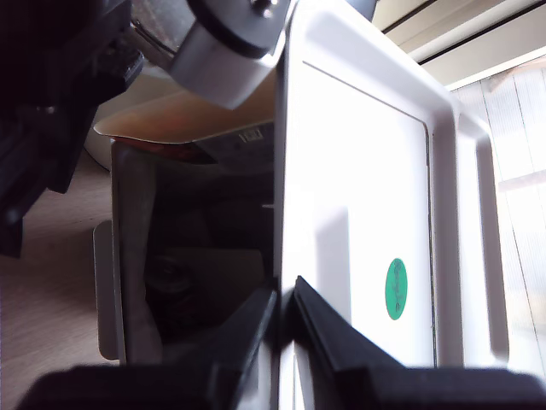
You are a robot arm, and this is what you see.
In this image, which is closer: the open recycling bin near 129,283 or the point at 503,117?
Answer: open recycling bin near 129,283
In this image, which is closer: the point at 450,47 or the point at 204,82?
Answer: point at 204,82
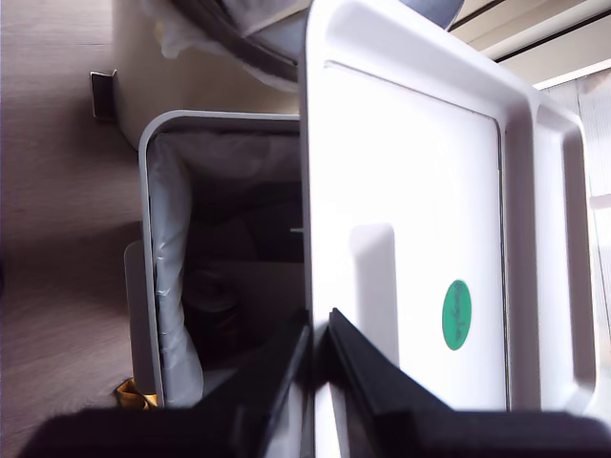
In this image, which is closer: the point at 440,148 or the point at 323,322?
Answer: point at 323,322
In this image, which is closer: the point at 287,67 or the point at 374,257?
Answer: point at 374,257
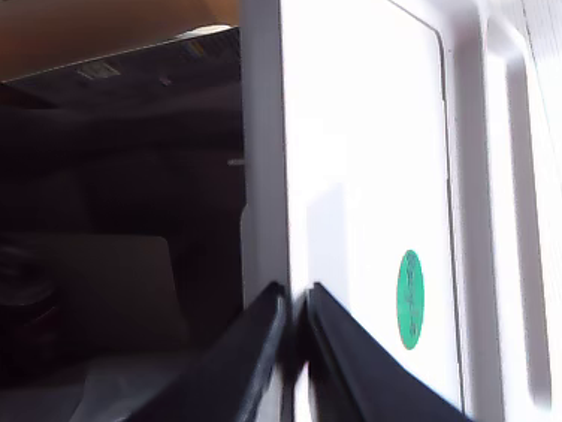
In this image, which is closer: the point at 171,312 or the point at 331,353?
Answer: point at 331,353
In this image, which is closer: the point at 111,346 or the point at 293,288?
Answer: point at 293,288
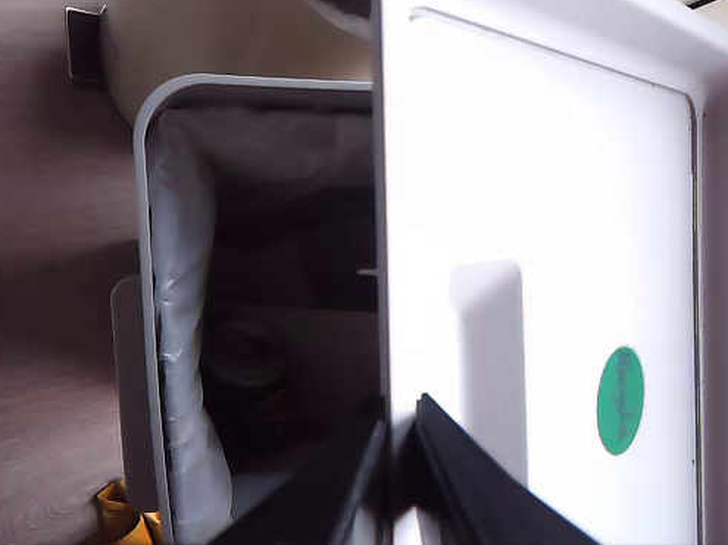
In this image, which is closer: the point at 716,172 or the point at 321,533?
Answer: point at 321,533
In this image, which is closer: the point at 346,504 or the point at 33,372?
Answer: point at 346,504
